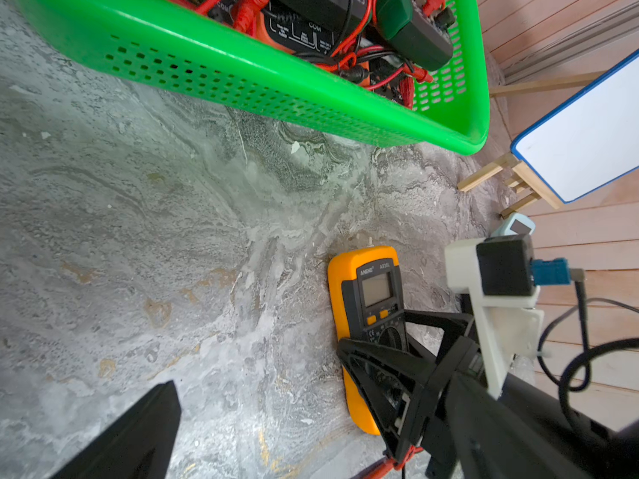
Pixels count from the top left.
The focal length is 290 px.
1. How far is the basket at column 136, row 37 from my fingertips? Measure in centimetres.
approximately 12.0 centimetres
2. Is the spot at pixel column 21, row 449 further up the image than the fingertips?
no
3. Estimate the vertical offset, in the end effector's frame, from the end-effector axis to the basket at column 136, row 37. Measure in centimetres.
up 9.7 centimetres
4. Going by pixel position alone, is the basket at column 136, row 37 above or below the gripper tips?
above
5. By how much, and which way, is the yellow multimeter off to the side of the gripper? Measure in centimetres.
right 4.3 centimetres
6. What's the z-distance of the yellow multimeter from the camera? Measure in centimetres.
approximately 23.9 centimetres
